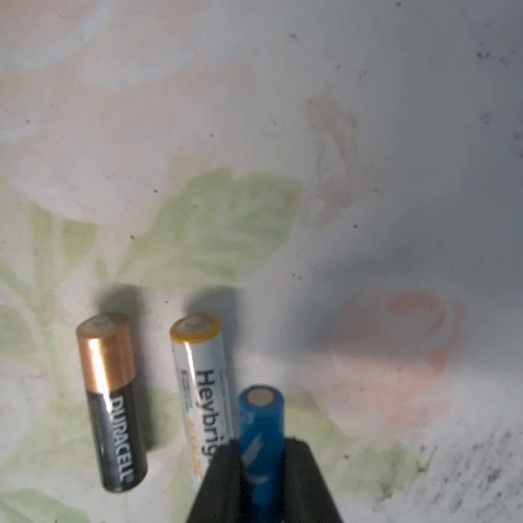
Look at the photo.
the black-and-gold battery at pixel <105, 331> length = 50 mm
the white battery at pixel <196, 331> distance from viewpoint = 107 mm
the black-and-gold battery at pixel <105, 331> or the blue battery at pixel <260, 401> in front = the blue battery
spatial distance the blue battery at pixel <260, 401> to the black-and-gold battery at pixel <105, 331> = 48 mm
